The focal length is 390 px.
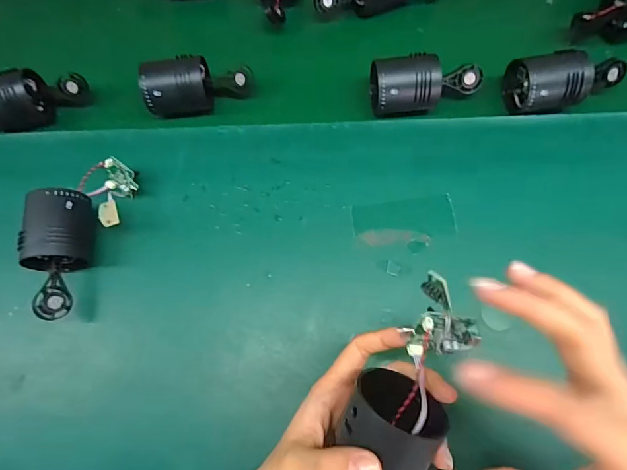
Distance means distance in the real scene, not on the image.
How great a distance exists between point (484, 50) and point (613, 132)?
0.718 metres

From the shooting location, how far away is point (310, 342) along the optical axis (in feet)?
1.175

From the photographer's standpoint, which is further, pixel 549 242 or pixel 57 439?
pixel 549 242

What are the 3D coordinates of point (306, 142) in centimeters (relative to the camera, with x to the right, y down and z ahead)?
(-0.8, -10.1, 42.6)

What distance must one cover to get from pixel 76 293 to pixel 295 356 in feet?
0.747

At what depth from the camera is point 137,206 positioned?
15.91 inches

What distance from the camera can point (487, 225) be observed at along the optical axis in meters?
0.388

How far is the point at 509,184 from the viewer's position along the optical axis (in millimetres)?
406

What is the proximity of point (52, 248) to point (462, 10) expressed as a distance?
106.1cm

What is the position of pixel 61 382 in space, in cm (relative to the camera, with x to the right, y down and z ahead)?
(-22.5, 13.2, 35.1)

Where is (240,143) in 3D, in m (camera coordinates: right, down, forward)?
(-0.081, -0.101, 0.432)

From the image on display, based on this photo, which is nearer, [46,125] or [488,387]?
[488,387]

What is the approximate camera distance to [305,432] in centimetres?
23.5

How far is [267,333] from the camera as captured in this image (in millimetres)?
364

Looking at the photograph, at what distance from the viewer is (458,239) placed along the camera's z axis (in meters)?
0.382

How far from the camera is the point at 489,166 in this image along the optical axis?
413mm

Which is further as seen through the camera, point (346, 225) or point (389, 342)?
point (346, 225)

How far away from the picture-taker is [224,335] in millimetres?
369

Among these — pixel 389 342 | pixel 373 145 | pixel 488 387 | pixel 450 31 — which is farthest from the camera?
pixel 450 31

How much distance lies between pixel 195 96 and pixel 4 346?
312mm

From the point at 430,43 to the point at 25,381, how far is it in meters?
1.110

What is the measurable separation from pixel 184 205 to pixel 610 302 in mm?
424

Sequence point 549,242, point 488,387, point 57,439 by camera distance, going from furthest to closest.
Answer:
point 549,242
point 57,439
point 488,387
